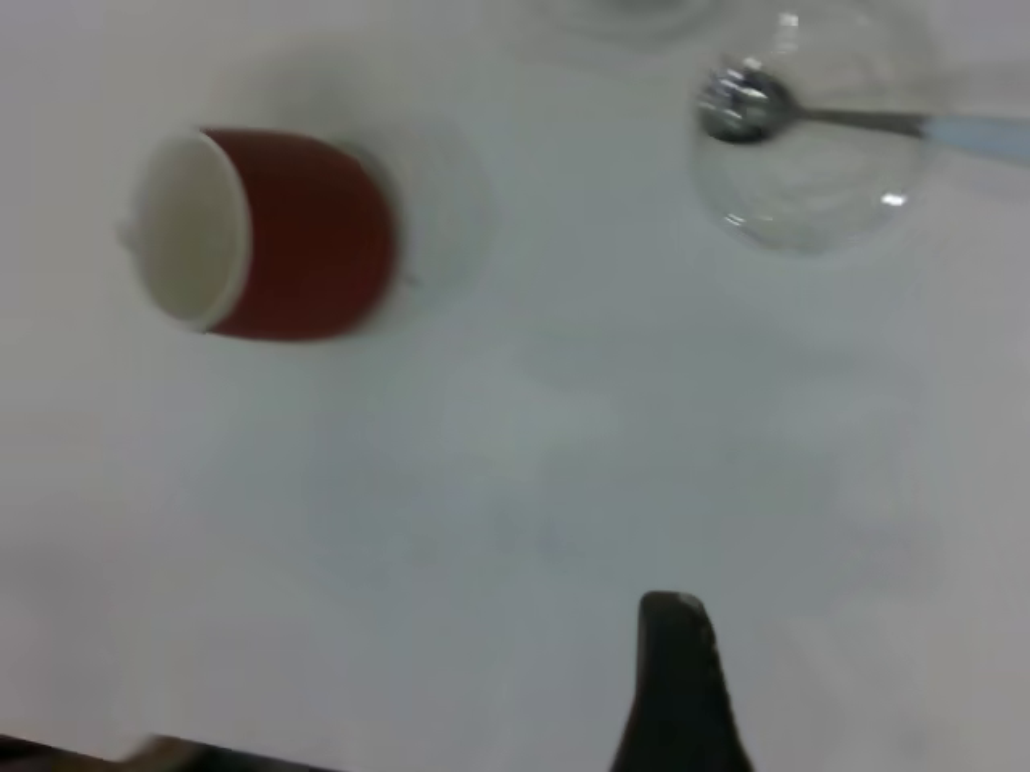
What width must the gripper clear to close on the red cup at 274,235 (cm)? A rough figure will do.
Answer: 12
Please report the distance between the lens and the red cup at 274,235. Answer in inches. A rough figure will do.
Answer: 15
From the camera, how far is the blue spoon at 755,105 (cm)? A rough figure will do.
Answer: 36
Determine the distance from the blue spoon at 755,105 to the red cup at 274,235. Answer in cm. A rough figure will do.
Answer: 19
